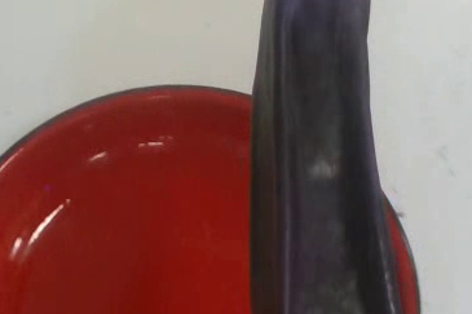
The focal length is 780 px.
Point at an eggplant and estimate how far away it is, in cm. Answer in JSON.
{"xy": [325, 296], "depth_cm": 18.0}
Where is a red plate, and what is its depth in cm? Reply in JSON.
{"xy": [89, 306], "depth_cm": 41.8}
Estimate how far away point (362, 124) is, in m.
0.195
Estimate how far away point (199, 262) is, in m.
0.429
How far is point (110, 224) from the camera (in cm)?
43.3
